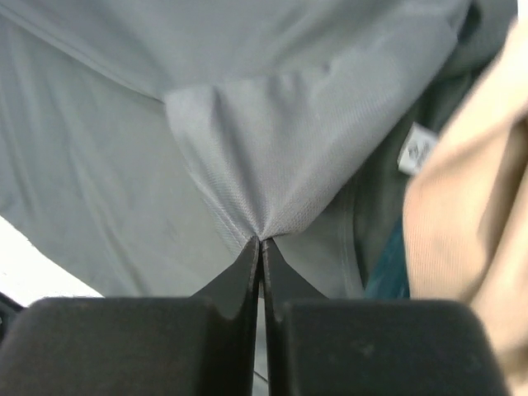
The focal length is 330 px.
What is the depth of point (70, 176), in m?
0.343
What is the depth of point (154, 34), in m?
0.283
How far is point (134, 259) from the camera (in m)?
0.314
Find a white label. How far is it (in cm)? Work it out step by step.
Location: (421, 142)
Endpoints: (405, 172), (427, 129)
Apparent size = sqrt((427 - 405)^2 + (172 - 129)^2) = 48 px
Real size ≈ 3.0 cm
Depth = focal length * real size / apparent size = 330 * 3.0 / 48 = 20.6 cm
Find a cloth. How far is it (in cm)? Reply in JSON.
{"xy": [466, 201], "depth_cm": 10.3}
